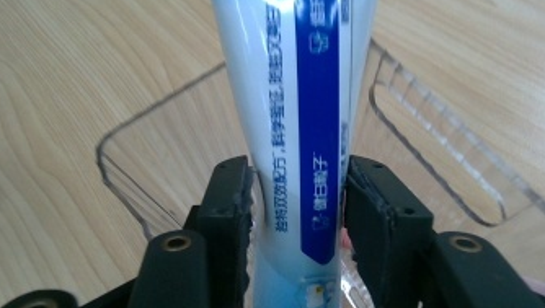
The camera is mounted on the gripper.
Question: what is distance of the surface at (320, 2) to the camera
a: 0.038m b: 0.019m c: 0.075m
Answer: c: 0.075m

Question: Camera-to-surface at (20, 274) range?
a: 0.198m b: 0.110m
Answer: a: 0.198m

Question: Depth estimate for the surface at (310, 87), please.
a: 0.079m b: 0.172m
Answer: a: 0.079m

Question: Is the surface at (286, 261) more than 0.05m from where the picture was taken?
a: No b: Yes
Answer: b: Yes

